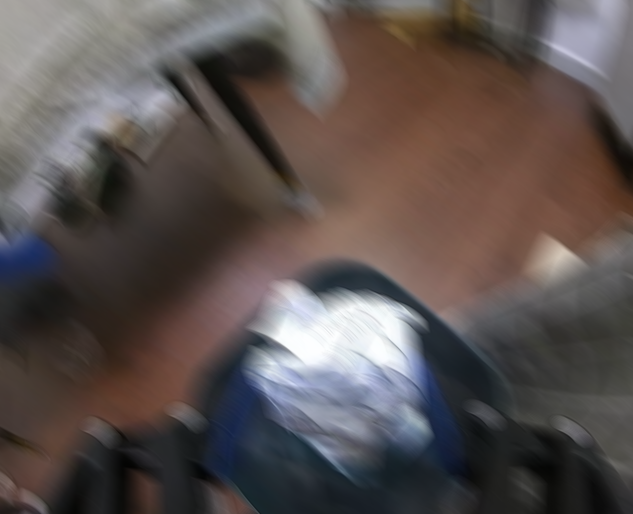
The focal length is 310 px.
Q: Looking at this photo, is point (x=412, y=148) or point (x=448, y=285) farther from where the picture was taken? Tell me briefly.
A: Point (x=412, y=148), I'd say.
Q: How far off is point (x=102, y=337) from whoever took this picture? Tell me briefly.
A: It's roughly 63.7 cm from the lens.
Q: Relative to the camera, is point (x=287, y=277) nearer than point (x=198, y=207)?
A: yes
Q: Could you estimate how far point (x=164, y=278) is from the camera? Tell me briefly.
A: Around 68.3 cm.
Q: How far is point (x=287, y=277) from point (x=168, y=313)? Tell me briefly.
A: Around 28.6 cm.
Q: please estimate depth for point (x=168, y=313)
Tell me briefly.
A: Close to 63.1 cm.
